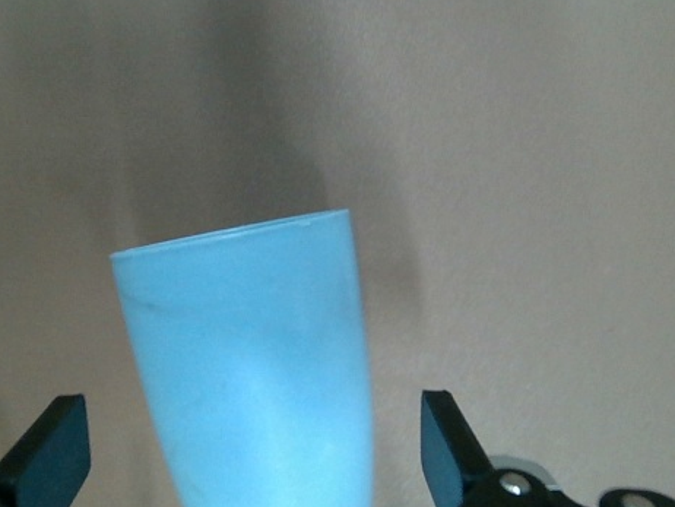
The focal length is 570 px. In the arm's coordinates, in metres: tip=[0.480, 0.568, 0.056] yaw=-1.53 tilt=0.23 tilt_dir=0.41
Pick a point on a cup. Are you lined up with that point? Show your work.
Cup: at (252, 383)
Where the gripper would land: (255, 402)
Error right in the picture ≈ -0.001 m
Error up in the picture ≈ 0.006 m
Picture right, in the arm's axes = (cos(yaw), sin(yaw)) = (cos(-1.53), sin(-1.53)) = (0.041, -0.999)
Picture up, in the arm's axes = (-sin(yaw), cos(yaw)) = (0.999, 0.041)
Move = error right × picture right + error up × picture up = -0.001 × (0.041, -0.999) + 0.006 × (0.999, 0.041) = (0.006, 0.001) m
New position = tip + move = (0.480, 0.568) + (0.006, 0.001) = (0.486, 0.569) m
Distance to move = √(0.006² + 0.001²) = 0.006 m
Lined up (within 0.02 m)? 0.006 < 0.02, so yes
